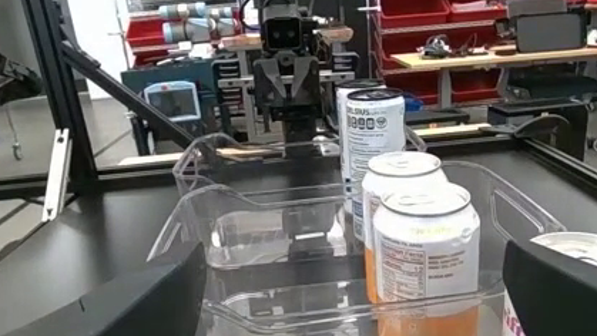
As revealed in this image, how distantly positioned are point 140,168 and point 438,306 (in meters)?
0.652

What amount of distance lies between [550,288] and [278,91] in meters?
0.483

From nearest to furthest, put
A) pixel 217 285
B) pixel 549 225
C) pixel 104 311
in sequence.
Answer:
pixel 104 311, pixel 549 225, pixel 217 285

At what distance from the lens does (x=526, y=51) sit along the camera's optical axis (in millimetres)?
2704

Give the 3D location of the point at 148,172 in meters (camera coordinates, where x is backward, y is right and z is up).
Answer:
(-0.782, -0.251, -0.009)

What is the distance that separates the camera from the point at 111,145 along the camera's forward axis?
327.9cm

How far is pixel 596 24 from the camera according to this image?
3.104 m

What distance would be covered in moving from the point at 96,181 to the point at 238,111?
1.003ft

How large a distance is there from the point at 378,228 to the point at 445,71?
287.6 centimetres

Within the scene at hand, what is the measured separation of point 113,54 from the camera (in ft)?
14.925

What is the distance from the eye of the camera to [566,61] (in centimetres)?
270.7

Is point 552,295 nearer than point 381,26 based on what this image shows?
Yes

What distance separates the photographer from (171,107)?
2.534 metres

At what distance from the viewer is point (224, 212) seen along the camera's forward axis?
0.458 meters

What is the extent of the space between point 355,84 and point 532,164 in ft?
1.072

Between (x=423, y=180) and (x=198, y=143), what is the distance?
0.318 metres

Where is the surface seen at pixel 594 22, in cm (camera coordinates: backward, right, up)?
(-312.5, 204.3, 100.7)

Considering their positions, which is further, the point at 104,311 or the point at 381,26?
the point at 381,26

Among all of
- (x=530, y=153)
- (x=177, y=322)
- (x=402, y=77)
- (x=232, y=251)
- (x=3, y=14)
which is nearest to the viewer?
(x=177, y=322)

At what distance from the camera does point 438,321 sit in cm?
27.5

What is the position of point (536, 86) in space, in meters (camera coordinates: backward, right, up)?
(-2.756, 1.439, 0.496)

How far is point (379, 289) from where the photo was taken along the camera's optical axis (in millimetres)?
299
